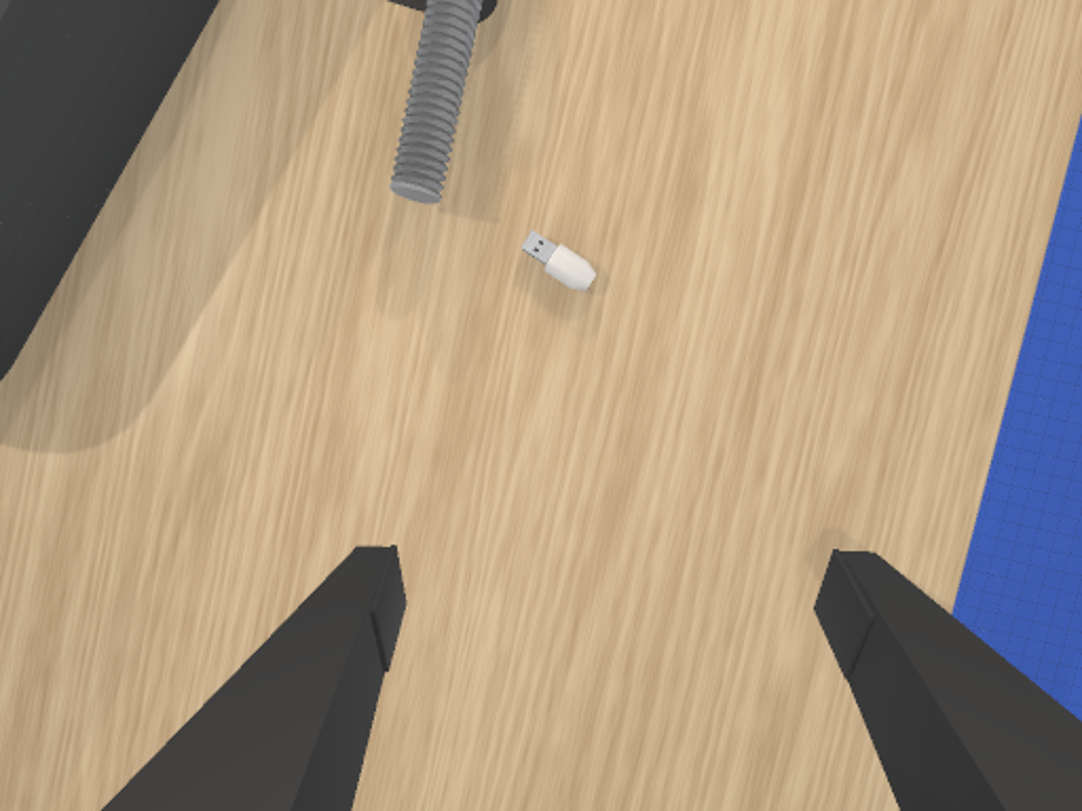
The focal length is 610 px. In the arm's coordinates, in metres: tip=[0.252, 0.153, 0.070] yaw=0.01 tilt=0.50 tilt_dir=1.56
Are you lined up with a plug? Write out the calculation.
Plug: pixel (561, 262)
Where the gripper would land: (572, 462)
Error right in the image ~ -0.006 m
Error up in the image ~ 0.080 m
Image right, in the arm's axes = (cos(yaw), sin(yaw)) = (cos(0.01), sin(0.01)) = (1.000, 0.010)
Image up, in the arm's axes = (-sin(yaw), cos(yaw)) = (-0.010, 1.000)
Move = error right * image right + error up * image up = -0.006 * (1.000, 0.010) + 0.080 * (-0.010, 1.000) = (-0.007, 0.080) m
Goal = tip + move = (0.252, 0.153) + (-0.007, 0.080) = (0.245, 0.233) m
Distance to move = sqrt((-0.007)**2 + 0.080**2) = 0.080 m
Lined up (within 0.02 m)? 0.080 >= 0.02, so no
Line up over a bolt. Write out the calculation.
Bolt: pixel (434, 98)
Where the gripper would land: (572, 462)
Error right in the image ~ -0.053 m
Error up in the image ~ 0.135 m
Image right, in the arm's axes = (cos(yaw), sin(yaw)) = (cos(0.01), sin(0.01)) = (1.000, 0.010)
Image up, in the arm's axes = (-sin(yaw), cos(yaw)) = (-0.010, 1.000)
Move = error right * image right + error up * image up = -0.053 * (1.000, 0.010) + 0.135 * (-0.010, 1.000) = (-0.054, 0.134) m
Goal = tip + move = (0.252, 0.153) + (-0.054, 0.134) = (0.198, 0.287) m
Distance to move = sqrt((-0.054)**2 + 0.134**2) = 0.144 m
Lined up already (within 0.02 m)? 0.144 >= 0.02, so no
